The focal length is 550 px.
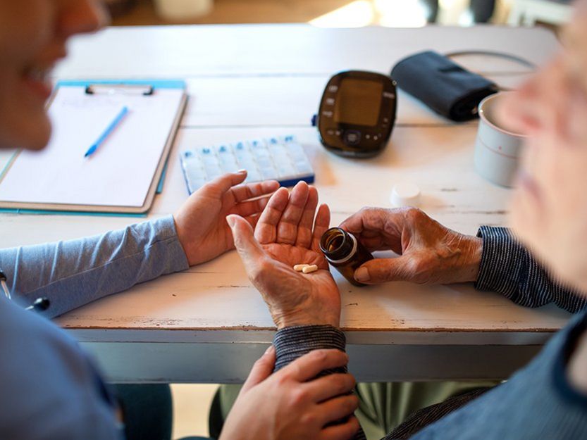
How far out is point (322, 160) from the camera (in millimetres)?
1001

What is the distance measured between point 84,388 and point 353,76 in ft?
2.46

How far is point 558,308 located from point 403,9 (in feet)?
8.64

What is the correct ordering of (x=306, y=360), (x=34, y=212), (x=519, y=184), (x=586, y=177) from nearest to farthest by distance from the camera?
(x=586, y=177)
(x=519, y=184)
(x=306, y=360)
(x=34, y=212)

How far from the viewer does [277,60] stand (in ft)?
4.17

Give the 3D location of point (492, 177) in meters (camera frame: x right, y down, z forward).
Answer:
(0.34, -0.07, 0.95)

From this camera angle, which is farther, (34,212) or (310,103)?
(310,103)

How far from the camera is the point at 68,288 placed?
0.75 meters

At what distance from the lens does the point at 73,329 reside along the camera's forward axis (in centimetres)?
73

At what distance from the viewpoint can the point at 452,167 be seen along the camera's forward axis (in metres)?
0.99

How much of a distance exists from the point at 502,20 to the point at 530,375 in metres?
2.90

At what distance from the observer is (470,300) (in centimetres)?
77

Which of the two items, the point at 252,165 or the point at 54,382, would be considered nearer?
the point at 54,382

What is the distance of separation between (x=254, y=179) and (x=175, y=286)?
250mm

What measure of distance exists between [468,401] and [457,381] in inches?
8.1

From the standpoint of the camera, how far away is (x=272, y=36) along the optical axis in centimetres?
136

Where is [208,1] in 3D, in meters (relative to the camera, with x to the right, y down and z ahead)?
(-0.48, -1.24, 3.09)

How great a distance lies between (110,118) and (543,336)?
2.76 feet

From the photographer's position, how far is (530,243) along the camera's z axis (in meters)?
0.42

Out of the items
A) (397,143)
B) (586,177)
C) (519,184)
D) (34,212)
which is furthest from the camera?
(397,143)

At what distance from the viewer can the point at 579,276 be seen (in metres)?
0.38

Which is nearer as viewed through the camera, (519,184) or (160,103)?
(519,184)

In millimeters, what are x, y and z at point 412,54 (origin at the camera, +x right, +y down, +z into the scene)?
(271, -377, 1267)
